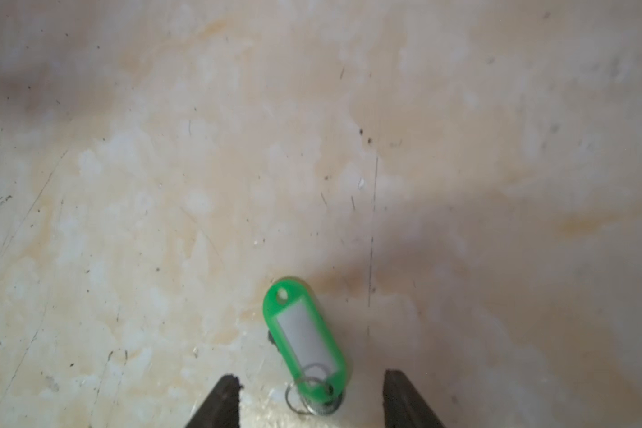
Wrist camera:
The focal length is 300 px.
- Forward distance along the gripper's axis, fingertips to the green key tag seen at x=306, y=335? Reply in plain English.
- The forward distance from the fingertips along the gripper's pointing direction to the green key tag seen at x=306, y=335 is 3.6 centimeters.
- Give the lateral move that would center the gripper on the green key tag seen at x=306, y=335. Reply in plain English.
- With respect to the gripper tips, the lateral displacement of the green key tag seen at x=306, y=335 is 0.2 centimeters left.
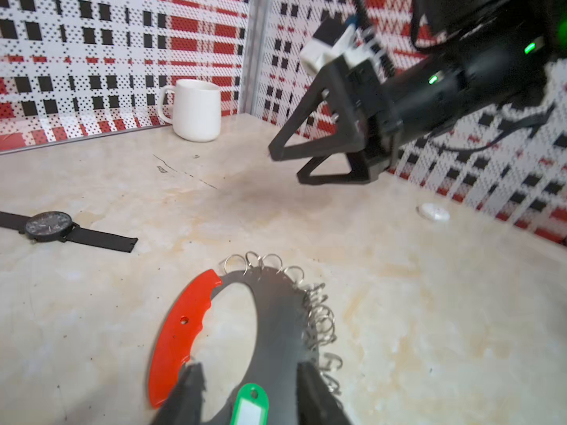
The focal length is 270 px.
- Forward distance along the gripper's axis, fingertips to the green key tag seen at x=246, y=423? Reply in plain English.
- The forward distance from the fingertips along the gripper's pointing direction to the green key tag seen at x=246, y=423 is 3.7 centimeters.
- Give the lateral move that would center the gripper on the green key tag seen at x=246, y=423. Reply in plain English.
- With respect to the gripper tips, the lateral displacement of the green key tag seen at x=246, y=423 is 0.1 centimeters left.
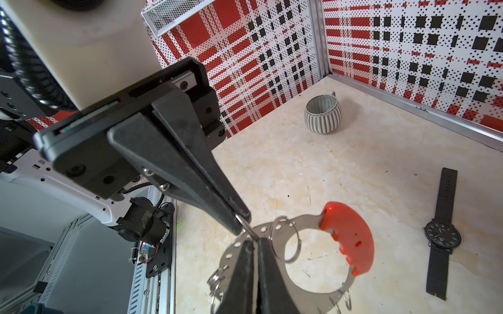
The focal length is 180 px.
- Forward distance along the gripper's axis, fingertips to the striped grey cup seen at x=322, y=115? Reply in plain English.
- The forward distance from the fingertips along the gripper's pointing direction to the striped grey cup seen at x=322, y=115 is 40.2 centimeters.
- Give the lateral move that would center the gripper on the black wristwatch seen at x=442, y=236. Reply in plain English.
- With respect to the gripper tips, the lateral displacement of the black wristwatch seen at x=442, y=236 is 30.3 centimeters right.
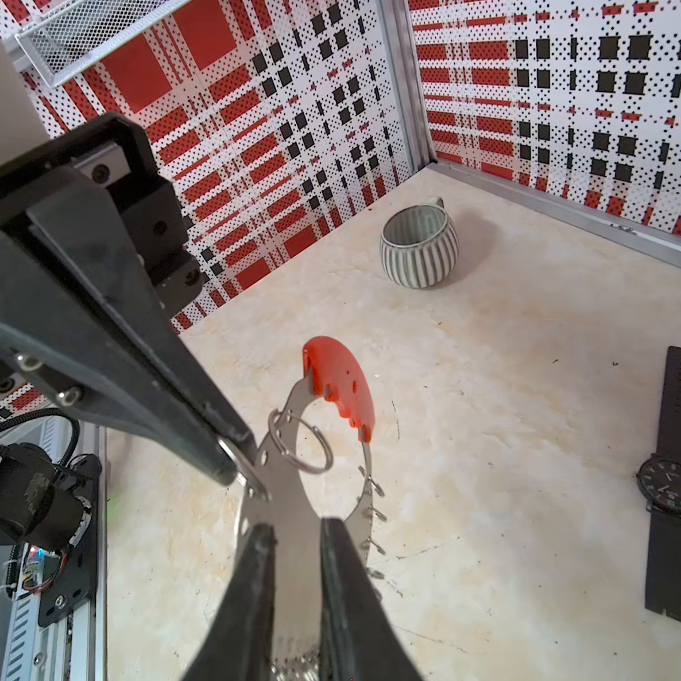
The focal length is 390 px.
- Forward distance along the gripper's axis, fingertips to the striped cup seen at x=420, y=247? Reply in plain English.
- The forward distance from the fingertips along the gripper's pointing direction to the striped cup seen at x=420, y=247 is 41.4 centimeters.
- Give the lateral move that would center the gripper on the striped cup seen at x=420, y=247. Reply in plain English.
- With respect to the gripper tips, the lateral displacement of the striped cup seen at x=420, y=247 is 15.6 centimeters right.
